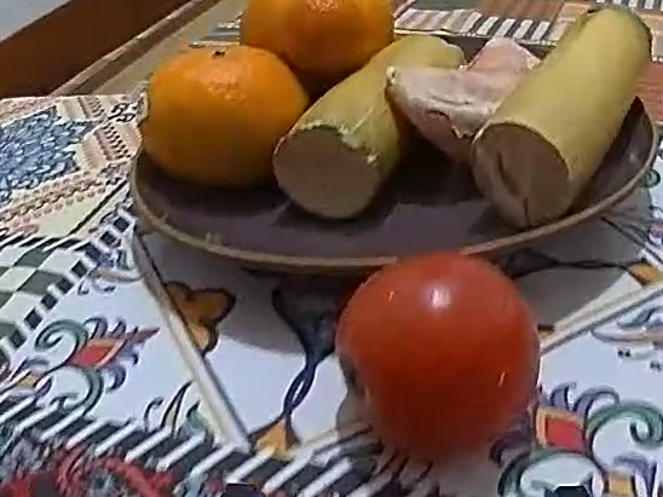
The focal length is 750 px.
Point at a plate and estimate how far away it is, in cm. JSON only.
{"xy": [431, 203], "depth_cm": 25.4}
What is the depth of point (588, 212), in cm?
21.1
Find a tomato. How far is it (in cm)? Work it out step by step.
Location: (437, 340)
Edges: (411, 260), (475, 452)
Size in pixels = √((475 - 411)² + (452 - 260)²) = 202 px
Real size ≈ 4.6 cm
Depth = focal length × real size / size in pixels = 750 × 4.6 / 202 = 17.1 cm
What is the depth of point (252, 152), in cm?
24.8
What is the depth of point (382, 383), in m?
0.163
